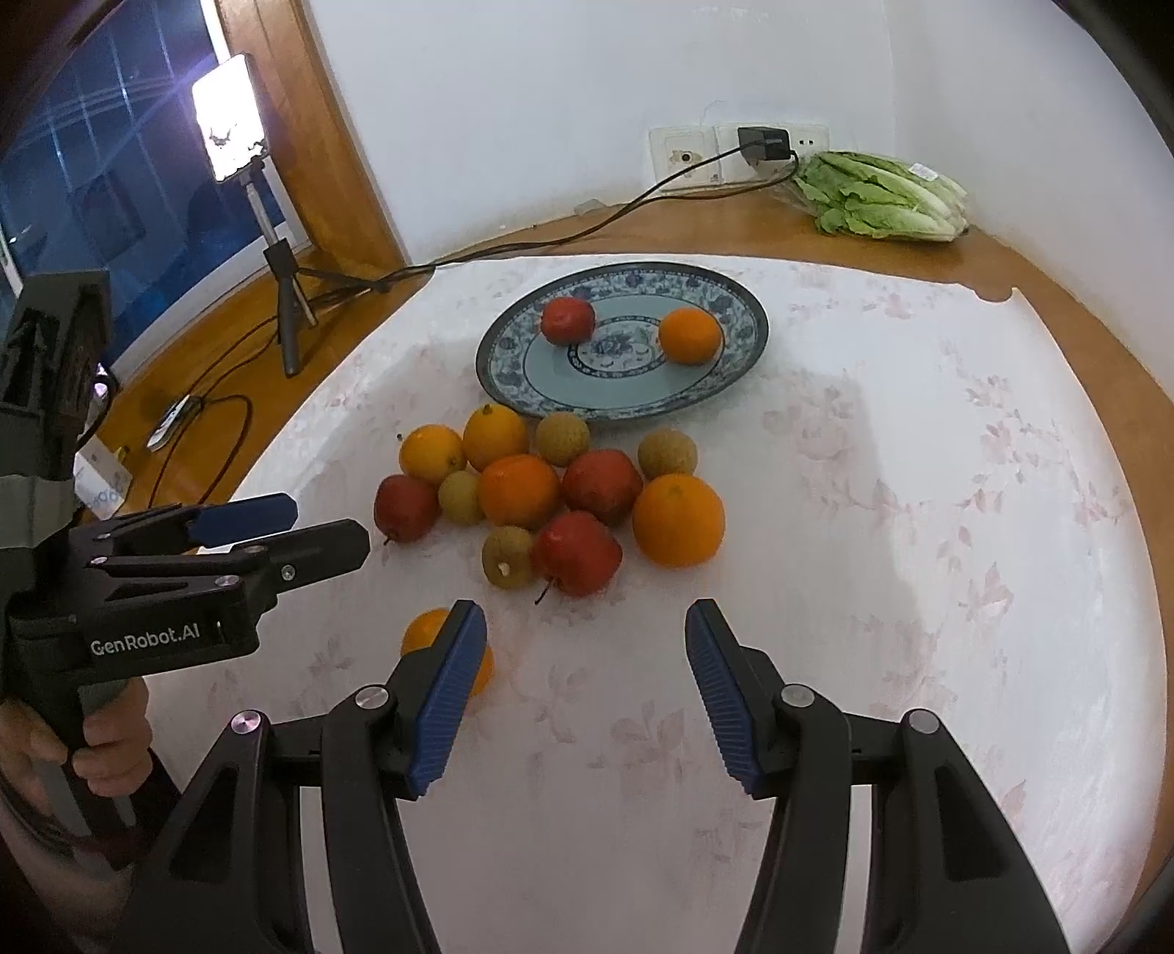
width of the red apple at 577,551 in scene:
3.0 cm
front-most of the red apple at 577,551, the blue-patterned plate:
The red apple
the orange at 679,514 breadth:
3.3 cm
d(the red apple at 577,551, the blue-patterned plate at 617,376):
12.5 cm
